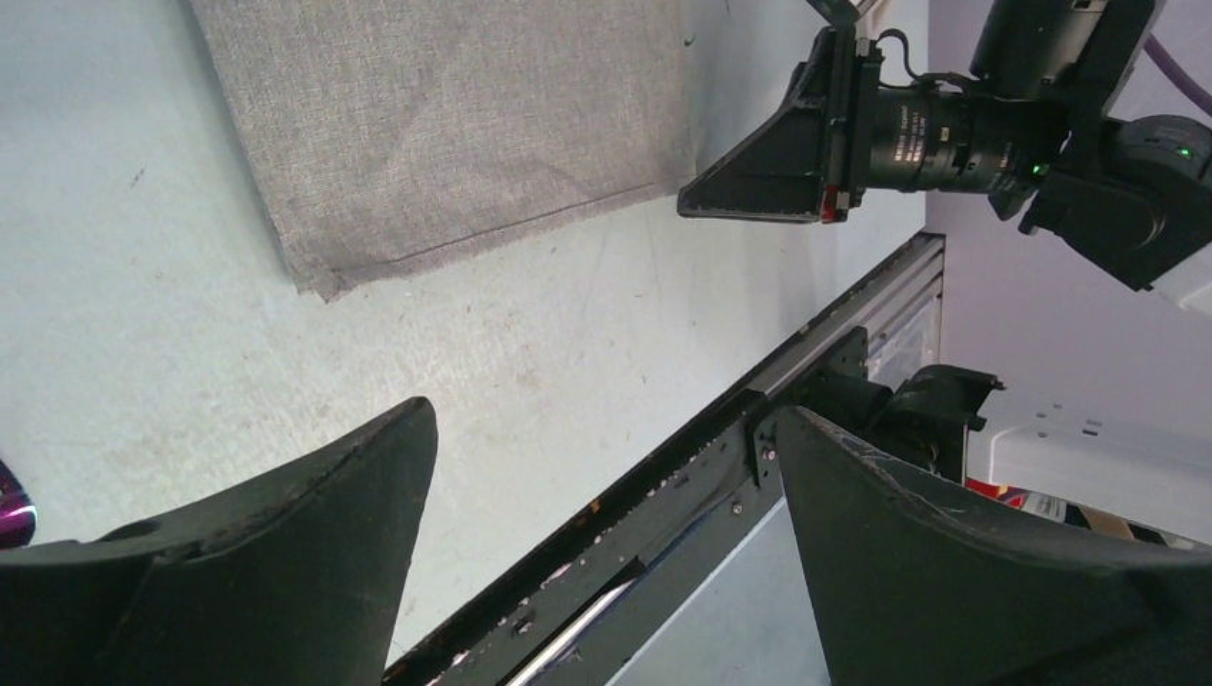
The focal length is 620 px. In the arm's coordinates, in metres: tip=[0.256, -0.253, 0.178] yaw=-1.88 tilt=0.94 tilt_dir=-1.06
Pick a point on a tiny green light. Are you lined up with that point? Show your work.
Tiny green light: pixel (1182, 150)
Spot straight below the gripper: (341, 319)
Error right in the picture ≈ 0.315 m
Error up in the picture ≈ 0.071 m
Picture right, in the arm's axes = (cos(yaw), sin(yaw)) = (cos(-1.88), sin(-1.88)) = (-0.304, -0.953)
Picture up, in the arm's axes = (-sin(yaw), cos(yaw)) = (0.953, -0.304)
Move = error right × picture right + error up × picture up = 0.315 × (-0.304, -0.953) + 0.071 × (0.953, -0.304) = (-0.028, -0.322) m
New position = tip + move = (0.256, -0.253) + (-0.028, -0.322) = (0.228, -0.575) m
Distance to move = √((-0.028)² + (-0.322)²) = 0.323 m
Lined up (within 0.02 m)? 0.323 ≥ 0.02, so no
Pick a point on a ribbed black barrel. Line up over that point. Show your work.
Ribbed black barrel: pixel (936, 136)
Spot straight below the gripper: (341, 319)
Error right in the picture ≈ 0.272 m
Error up in the picture ≈ 0.083 m
Picture right, in the arm's axes = (cos(yaw), sin(yaw)) = (cos(-1.88), sin(-1.88)) = (-0.304, -0.953)
Picture up, in the arm's axes = (-sin(yaw), cos(yaw)) = (0.953, -0.304)
Move = error right × picture right + error up × picture up = 0.272 × (-0.304, -0.953) + 0.083 × (0.953, -0.304) = (-0.004, -0.284) m
New position = tip + move = (0.256, -0.253) + (-0.004, -0.284) = (0.252, -0.537) m
Distance to move = √((-0.004)² + (-0.284)²) = 0.284 m
Lined up before the move (within 0.02 m)? 0.284 ≥ 0.02, so no
